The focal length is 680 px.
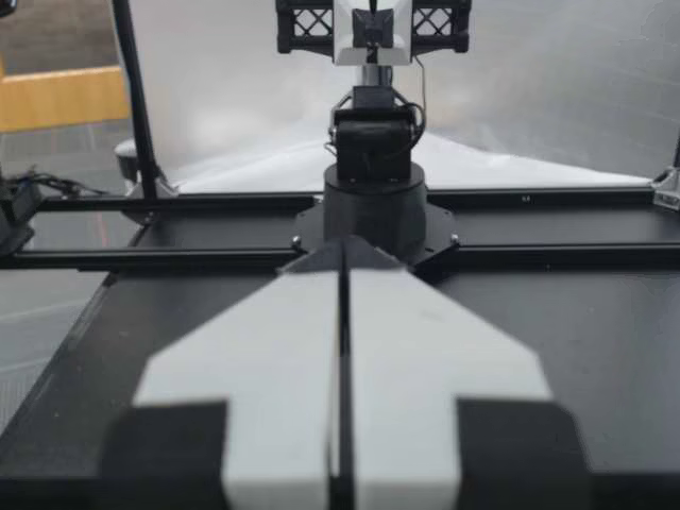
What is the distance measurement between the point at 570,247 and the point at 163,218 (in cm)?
53.3

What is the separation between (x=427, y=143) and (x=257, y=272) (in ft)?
1.686

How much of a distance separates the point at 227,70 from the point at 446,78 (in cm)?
37.7

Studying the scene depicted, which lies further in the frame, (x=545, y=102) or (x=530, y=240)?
(x=545, y=102)

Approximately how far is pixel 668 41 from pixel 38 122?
309.6 centimetres

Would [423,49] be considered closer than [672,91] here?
Yes

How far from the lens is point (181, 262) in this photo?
79.9cm

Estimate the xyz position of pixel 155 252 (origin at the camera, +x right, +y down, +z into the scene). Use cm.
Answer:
(-21.6, -1.5, 80.6)

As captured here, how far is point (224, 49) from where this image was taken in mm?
970

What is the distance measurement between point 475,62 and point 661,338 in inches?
23.85

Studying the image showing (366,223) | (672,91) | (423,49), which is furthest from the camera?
(672,91)

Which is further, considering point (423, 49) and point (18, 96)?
point (18, 96)

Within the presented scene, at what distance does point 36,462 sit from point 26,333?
21.1 centimetres

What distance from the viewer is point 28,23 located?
3251 mm

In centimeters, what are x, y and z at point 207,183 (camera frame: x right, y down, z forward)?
(-19.2, -12.2, 100.9)

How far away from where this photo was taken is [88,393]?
597 mm

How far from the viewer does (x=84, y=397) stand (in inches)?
23.33

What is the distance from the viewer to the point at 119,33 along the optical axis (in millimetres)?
858

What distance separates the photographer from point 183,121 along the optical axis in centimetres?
98.2

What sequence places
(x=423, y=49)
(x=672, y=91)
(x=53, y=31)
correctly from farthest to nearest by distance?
(x=53, y=31), (x=672, y=91), (x=423, y=49)

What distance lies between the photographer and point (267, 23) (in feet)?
3.238

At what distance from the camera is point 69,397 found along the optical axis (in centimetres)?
59.4

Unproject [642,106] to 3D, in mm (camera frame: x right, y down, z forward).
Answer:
(436, -226, 965)
